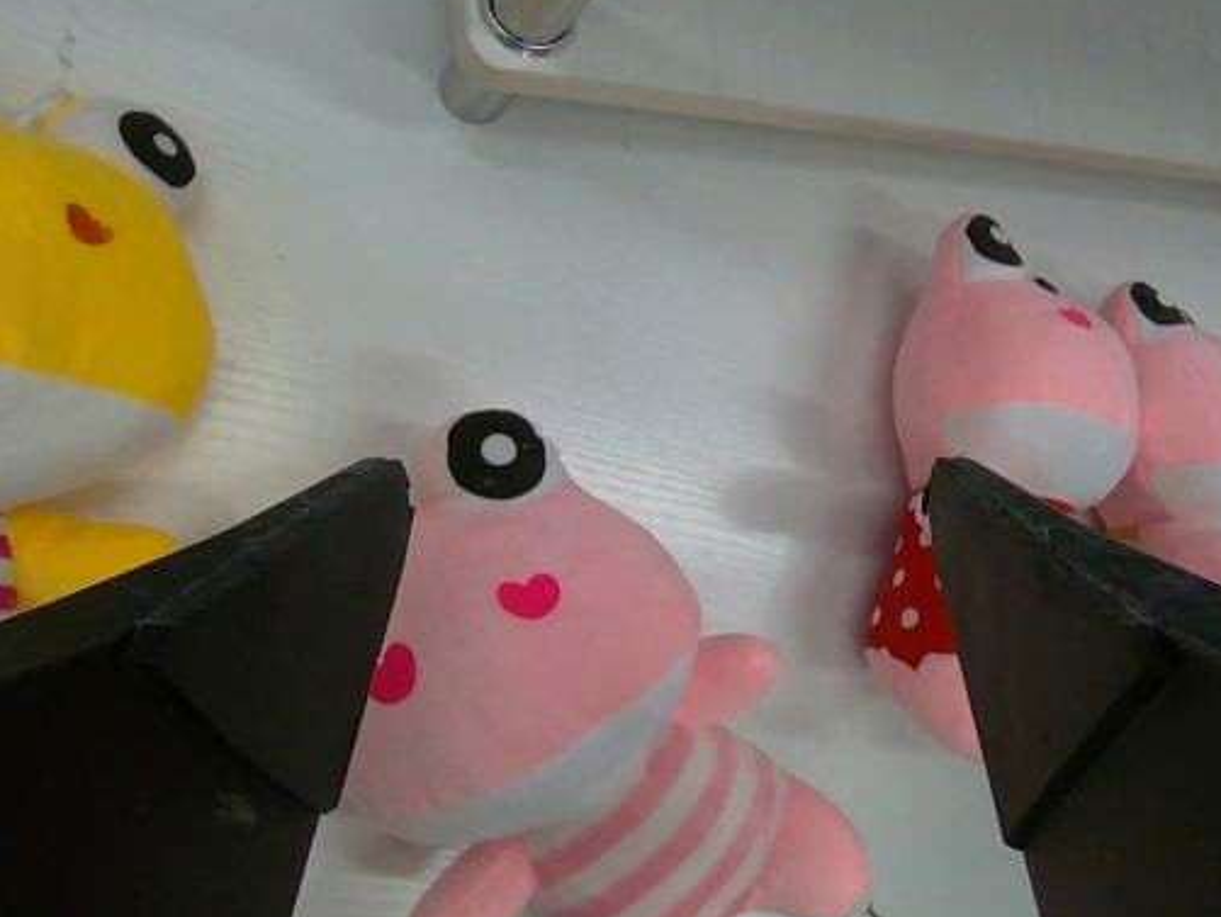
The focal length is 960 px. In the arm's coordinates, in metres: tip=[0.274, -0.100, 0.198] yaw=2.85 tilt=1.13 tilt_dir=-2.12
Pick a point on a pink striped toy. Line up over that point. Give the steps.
Pink striped toy: pixel (543, 735)
Where the gripper would land: (460, 507)
Error right in the picture ≈ 0.019 m
Error up in the picture ≈ -0.059 m
Picture right, in the arm's axes = (cos(yaw), sin(yaw)) = (cos(2.85), sin(2.85)) = (-0.958, 0.287)
Picture up, in the arm's axes = (-sin(yaw), cos(yaw)) = (-0.287, -0.958)
Move = error right × picture right + error up × picture up = 0.019 × (-0.958, 0.287) + (-0.059) × (-0.287, -0.958) = (-0.001, 0.062) m
New position = tip + move = (0.274, -0.100) + (-0.001, 0.062) = (0.273, -0.038) m
Distance to move = √((-0.001)² + 0.062²) = 0.062 m
Lined up to begin with (within 0.02 m)? 0.062 ≥ 0.02, so no
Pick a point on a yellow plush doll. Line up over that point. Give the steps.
Yellow plush doll: pixel (62, 305)
Where the gripper would land: (460, 507)
Error right in the picture ≈ -0.096 m
Error up in the picture ≈ 0.043 m
Picture right, in the arm's axes = (cos(yaw), sin(yaw)) = (cos(2.85), sin(2.85)) = (-0.958, 0.287)
Picture up, in the arm's axes = (-sin(yaw), cos(yaw)) = (-0.287, -0.958)
Move = error right × picture right + error up × picture up = -0.096 × (-0.958, 0.287) + 0.043 × (-0.287, -0.958) = (0.080, -0.069) m
New position = tip + move = (0.274, -0.100) + (0.080, -0.069) = (0.354, -0.169) m
Distance to move = √(0.080² + (-0.069)²) = 0.106 m
Lined up to begin with (within 0.02 m)? 0.106 ≥ 0.02, so no
